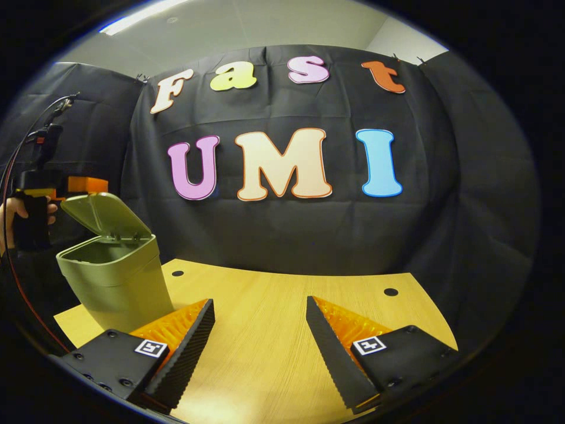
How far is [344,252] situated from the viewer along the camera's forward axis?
70.2 cm

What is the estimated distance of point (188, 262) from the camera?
821mm

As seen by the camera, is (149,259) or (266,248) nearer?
(149,259)

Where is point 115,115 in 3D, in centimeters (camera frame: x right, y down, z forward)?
(-83.8, -63.0, 60.4)

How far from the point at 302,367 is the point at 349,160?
2.310 feet

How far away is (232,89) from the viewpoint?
2.189ft

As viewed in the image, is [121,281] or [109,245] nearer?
[121,281]

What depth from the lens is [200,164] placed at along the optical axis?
29.11 inches

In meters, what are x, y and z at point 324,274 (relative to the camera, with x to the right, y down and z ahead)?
(0.176, 0.275, 0.729)

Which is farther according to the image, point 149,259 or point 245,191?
point 245,191

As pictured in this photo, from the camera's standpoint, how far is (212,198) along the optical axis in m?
0.757

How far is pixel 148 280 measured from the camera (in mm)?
289

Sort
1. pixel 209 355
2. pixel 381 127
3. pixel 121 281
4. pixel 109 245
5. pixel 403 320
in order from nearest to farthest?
pixel 121 281
pixel 209 355
pixel 109 245
pixel 403 320
pixel 381 127

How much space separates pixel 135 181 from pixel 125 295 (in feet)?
2.856

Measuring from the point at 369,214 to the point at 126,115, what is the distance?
4.315 feet

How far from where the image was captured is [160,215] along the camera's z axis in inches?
32.19

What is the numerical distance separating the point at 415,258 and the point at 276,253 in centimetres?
60.1

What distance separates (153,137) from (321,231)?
929 millimetres

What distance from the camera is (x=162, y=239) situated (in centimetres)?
84.2

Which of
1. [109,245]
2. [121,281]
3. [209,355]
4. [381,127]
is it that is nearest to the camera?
[121,281]

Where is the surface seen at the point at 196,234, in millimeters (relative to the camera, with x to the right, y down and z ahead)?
(-384, 110, 801)

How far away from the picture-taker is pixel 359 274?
0.706 m

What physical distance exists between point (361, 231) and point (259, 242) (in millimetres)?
397
